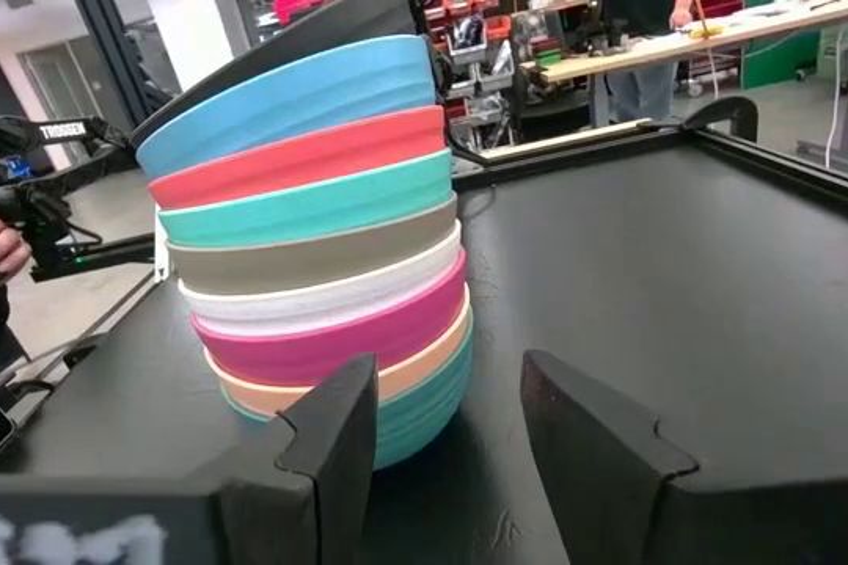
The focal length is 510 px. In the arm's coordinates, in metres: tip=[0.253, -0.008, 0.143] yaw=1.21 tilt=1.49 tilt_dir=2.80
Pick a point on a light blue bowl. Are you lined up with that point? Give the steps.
Light blue bowl: pixel (360, 80)
Spot straight below the gripper: below the image
Error right in the image: about -0.014 m
Error up in the image: about 0.112 m
Image right, in the arm's axes = (cos(yaw), sin(yaw)) = (cos(1.21), sin(1.21)) = (0.353, 0.936)
Image up, in the arm's axes = (-sin(yaw), cos(yaw)) = (-0.936, 0.353)
Move = error right * image right + error up * image up = -0.014 * (0.353, 0.936) + 0.112 * (-0.936, 0.353) = (-0.110, 0.026) m
New position = tip + move = (0.253, -0.008) + (-0.110, 0.026) = (0.143, 0.018) m
Distance to move = sqrt((-0.110)^2 + 0.026^2) = 0.113 m
Lined up (within 0.02 m)? 0.113 >= 0.02, so no
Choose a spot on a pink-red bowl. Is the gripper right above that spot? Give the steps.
Pink-red bowl: pixel (291, 360)
Spot straight below the gripper: below the image
Error right in the image: about -0.068 m
Error up in the image: about 0.088 m
Image right, in the arm's axes = (cos(yaw), sin(yaw)) = (cos(1.21), sin(1.21)) = (0.353, 0.936)
Image up, in the arm's axes = (-sin(yaw), cos(yaw)) = (-0.936, 0.353)
Move = error right * image right + error up * image up = -0.068 * (0.353, 0.936) + 0.088 * (-0.936, 0.353) = (-0.106, -0.033) m
New position = tip + move = (0.253, -0.008) + (-0.106, -0.033) = (0.147, -0.041) m
Distance to move = sqrt((-0.106)^2 + (-0.033)^2) = 0.111 m
Lined up (within 0.02 m)? 0.111 >= 0.02, so no
